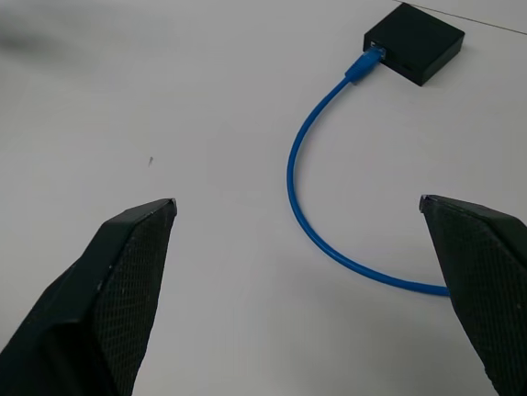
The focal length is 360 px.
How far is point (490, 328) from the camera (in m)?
0.071
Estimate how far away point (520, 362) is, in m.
0.064
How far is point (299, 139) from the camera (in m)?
0.253
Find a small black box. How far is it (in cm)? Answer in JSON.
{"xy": [419, 43], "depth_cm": 25.9}
